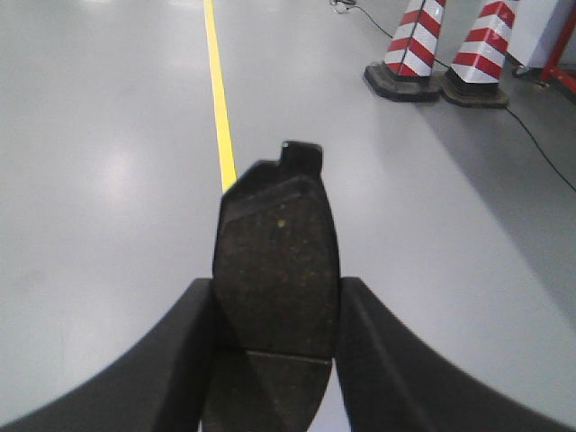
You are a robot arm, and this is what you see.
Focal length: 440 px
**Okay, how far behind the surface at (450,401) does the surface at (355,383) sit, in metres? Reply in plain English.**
Compared with the surface at (450,401), the surface at (355,383) is farther from the lens by 0.03 m.

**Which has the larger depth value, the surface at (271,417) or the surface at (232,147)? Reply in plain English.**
From the camera's viewpoint, the farther of the surface at (271,417) and the surface at (232,147) is the surface at (232,147).

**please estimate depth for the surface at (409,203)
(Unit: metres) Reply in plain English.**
Looking through the camera, the surface at (409,203) is about 1.74 m away.

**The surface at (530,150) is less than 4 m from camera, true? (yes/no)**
Yes.

